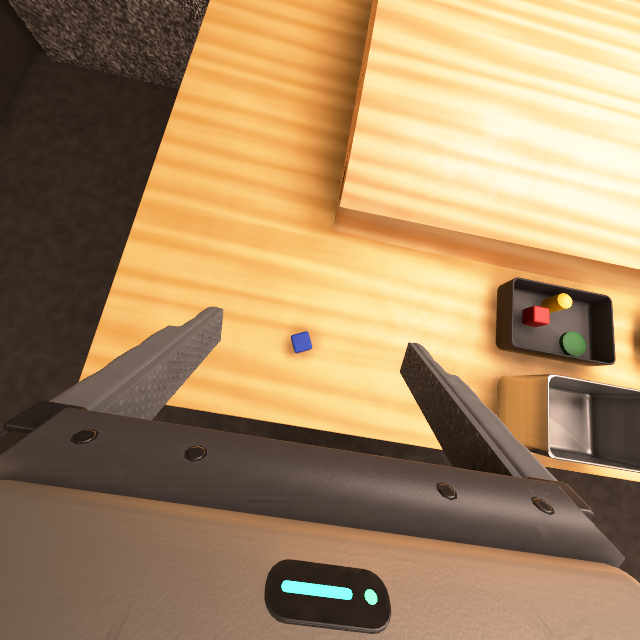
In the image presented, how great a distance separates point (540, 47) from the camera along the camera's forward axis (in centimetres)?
37.5

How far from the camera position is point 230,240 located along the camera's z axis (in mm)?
418

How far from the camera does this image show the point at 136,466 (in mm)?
60

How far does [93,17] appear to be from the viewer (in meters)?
1.10

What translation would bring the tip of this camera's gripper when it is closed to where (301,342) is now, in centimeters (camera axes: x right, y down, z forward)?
(-2.0, 1.4, 17.2)

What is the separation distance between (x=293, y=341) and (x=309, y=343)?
0.068ft

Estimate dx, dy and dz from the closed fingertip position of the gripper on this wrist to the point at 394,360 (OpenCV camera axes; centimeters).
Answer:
(10.6, 4.1, 19.7)

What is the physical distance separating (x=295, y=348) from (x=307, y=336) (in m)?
0.02

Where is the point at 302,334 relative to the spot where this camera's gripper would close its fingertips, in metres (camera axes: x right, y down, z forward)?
(-0.019, 0.004, 0.174)

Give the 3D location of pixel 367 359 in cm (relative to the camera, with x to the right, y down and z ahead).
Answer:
(6.4, 5.4, 40.1)

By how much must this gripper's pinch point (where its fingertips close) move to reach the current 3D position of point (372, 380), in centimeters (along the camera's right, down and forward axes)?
(7.4, 6.6, 18.8)

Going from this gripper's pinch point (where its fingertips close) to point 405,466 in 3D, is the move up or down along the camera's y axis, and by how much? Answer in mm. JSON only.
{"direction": "down", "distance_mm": 22}

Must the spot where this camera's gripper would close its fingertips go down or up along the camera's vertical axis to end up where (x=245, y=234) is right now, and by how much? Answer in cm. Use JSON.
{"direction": "up", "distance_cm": 13.7}

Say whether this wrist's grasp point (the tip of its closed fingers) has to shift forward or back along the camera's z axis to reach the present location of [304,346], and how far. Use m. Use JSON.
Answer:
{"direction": "forward", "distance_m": 0.171}

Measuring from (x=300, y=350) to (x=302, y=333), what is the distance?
0.072ft

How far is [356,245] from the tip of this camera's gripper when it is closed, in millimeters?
266

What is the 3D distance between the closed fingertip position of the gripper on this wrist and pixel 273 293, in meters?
0.21

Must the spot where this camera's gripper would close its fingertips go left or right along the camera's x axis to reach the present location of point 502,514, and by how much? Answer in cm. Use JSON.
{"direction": "right", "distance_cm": 4.5}

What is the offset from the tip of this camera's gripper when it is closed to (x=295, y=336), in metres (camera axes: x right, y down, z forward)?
(-0.028, 0.006, 0.172)

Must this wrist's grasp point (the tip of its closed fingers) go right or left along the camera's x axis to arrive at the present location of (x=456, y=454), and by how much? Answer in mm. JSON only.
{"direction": "right", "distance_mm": 63}
